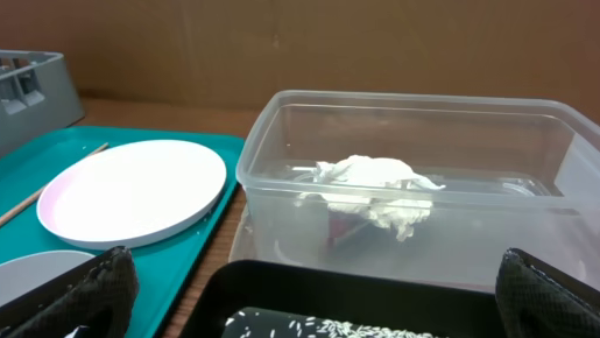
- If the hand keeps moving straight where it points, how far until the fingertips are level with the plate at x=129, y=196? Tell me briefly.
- 268mm ahead.
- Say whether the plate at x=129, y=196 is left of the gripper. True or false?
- True
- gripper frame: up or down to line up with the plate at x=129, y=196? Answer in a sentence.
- Move down.
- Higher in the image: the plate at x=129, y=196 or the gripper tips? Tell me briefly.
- In the image, the plate at x=129, y=196 appears higher than the gripper tips.
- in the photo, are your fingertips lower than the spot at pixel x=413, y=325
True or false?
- False.
